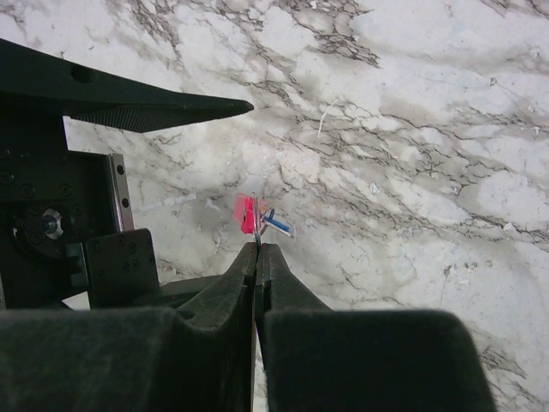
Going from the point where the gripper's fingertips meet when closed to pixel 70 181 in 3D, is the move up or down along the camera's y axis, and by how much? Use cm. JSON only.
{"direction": "up", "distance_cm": 3.1}

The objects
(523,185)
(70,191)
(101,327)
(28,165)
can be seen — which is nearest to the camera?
(101,327)

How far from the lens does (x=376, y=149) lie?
31.8 centimetres

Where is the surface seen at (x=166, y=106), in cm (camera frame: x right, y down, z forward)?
(-5.1, -4.8, 15.8)

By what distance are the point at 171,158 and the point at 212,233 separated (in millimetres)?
88

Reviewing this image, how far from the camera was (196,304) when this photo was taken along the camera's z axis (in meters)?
0.08

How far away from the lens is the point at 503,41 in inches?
12.10

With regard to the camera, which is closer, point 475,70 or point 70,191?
point 70,191

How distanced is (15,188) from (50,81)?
46 mm

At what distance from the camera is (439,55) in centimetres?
31.4

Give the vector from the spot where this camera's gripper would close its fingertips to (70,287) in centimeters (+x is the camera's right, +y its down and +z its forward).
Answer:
(-9.7, 2.2, 2.0)

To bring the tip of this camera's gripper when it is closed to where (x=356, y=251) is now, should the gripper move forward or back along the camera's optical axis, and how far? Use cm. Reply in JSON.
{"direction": "forward", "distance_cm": 16.6}

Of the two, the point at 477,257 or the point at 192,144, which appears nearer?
the point at 477,257

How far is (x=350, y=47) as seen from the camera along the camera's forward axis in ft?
1.07

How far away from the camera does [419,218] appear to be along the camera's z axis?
0.31 metres

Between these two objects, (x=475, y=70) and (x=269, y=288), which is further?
(x=475, y=70)

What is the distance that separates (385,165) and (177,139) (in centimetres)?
20.7

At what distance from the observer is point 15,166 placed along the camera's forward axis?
13.7 centimetres

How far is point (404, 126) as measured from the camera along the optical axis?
1.035ft

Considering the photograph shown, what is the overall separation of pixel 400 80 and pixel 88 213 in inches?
11.26

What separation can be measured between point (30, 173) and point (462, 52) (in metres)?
0.35

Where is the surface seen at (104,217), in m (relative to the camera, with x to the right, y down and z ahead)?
(-0.099, 0.006, 0.194)

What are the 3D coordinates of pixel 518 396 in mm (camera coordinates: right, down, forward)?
(211, 164, 291)

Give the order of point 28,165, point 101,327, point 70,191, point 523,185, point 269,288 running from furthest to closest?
point 523,185
point 70,191
point 28,165
point 269,288
point 101,327

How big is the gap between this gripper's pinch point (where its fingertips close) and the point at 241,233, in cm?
18.4

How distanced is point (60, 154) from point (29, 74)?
40 mm

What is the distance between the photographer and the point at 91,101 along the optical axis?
14.2cm
